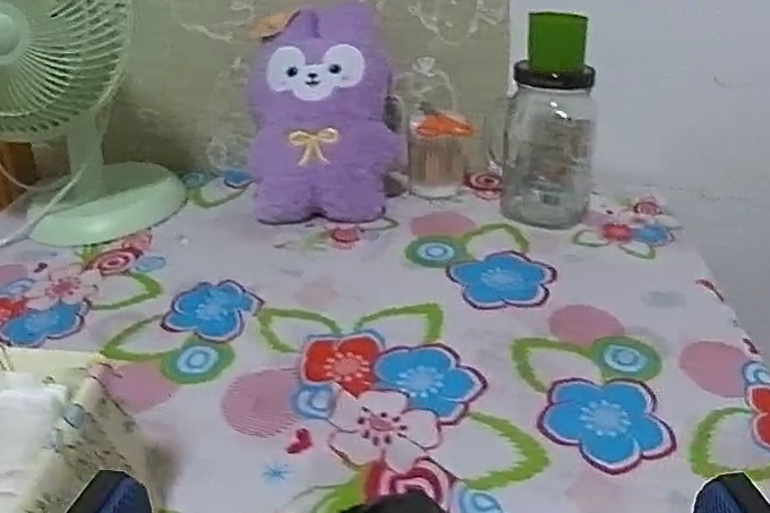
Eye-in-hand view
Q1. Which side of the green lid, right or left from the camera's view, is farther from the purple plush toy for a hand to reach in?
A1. right

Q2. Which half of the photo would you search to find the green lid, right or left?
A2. right

